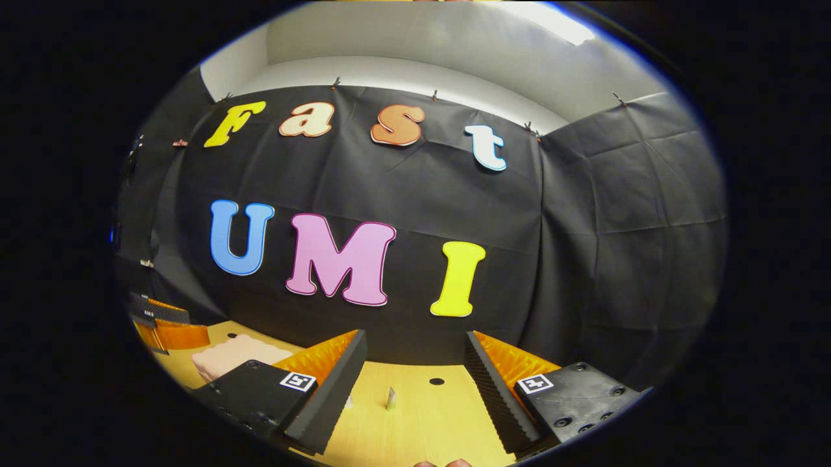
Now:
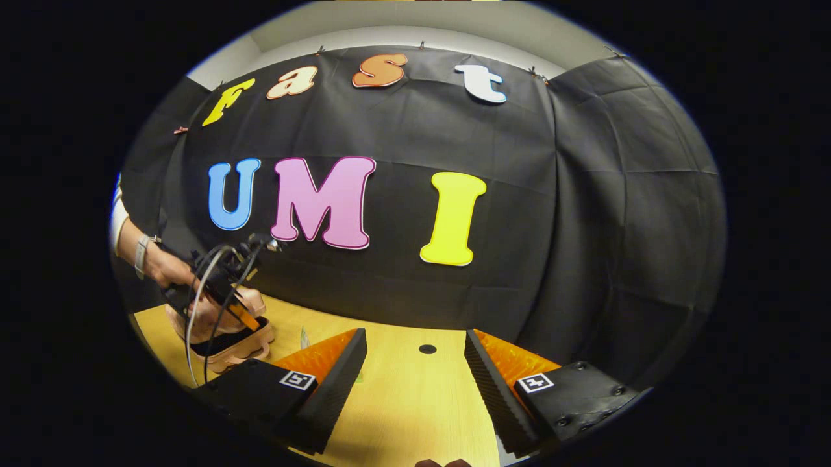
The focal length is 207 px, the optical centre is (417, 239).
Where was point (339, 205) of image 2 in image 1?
[361, 267]
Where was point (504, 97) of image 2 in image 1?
[504, 164]
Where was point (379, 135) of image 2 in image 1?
[397, 200]
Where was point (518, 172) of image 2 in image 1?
[510, 237]
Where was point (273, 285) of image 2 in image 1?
[284, 330]
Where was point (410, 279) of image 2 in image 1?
[419, 328]
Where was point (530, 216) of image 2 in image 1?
[517, 272]
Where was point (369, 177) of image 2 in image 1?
[389, 244]
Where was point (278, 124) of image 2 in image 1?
[294, 170]
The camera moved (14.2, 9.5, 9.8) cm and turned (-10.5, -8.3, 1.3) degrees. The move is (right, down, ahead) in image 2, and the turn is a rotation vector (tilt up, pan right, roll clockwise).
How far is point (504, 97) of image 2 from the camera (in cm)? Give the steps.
In image 1: (504, 164)
Lens distortion: too large to triangulate
Depth: about 53.4 cm
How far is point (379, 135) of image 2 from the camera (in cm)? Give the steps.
In image 1: (397, 200)
Lens distortion: too large to triangulate
Depth: about 54.5 cm
